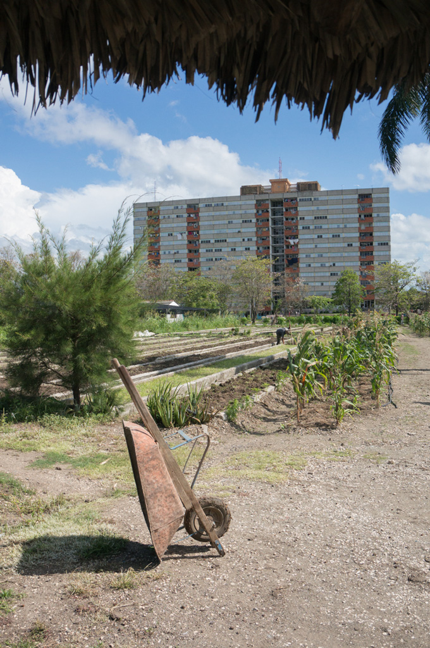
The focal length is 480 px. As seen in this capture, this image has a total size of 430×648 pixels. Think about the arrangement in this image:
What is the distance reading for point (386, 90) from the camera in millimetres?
2428

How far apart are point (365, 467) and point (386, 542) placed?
185cm

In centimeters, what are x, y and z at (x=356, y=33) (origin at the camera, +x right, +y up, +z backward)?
(63, 129, -213)

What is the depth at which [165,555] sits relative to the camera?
10.8 feet

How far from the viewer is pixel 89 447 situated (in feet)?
19.4

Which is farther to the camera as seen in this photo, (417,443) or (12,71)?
(417,443)

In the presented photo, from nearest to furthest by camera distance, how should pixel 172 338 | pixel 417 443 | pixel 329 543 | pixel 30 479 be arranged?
pixel 329 543
pixel 30 479
pixel 417 443
pixel 172 338

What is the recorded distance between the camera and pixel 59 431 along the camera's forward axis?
21.4ft

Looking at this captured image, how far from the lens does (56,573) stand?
3014 millimetres

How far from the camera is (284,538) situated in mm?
3516

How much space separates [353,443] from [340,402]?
830 mm

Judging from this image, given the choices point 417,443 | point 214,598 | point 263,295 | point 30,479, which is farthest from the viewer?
point 263,295

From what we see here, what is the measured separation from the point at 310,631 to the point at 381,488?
241 centimetres

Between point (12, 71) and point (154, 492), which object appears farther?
point (154, 492)

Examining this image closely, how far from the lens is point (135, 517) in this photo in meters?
3.92

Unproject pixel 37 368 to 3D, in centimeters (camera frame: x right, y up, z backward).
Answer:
(-261, -66, -703)

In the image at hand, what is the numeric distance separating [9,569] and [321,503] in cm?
253

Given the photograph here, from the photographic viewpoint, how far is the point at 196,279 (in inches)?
2189

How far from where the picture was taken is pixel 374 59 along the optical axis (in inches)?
89.2

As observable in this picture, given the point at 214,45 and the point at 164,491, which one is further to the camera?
the point at 164,491

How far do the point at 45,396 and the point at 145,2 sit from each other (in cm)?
645

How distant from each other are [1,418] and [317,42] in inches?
252

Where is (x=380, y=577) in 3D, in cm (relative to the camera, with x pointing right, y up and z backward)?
(103, -158, -298)
